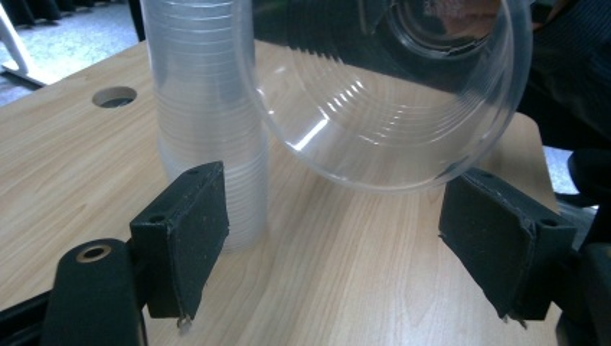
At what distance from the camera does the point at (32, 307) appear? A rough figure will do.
Maybe 6 cm.
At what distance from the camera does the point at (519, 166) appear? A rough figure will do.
Maybe 37 cm.
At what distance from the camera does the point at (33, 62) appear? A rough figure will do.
Maybe 140 cm.
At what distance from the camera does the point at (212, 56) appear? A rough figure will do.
Maybe 15 cm.
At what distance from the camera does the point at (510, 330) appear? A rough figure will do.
Maybe 23 cm.
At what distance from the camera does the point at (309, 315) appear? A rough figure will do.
Maybe 22 cm.
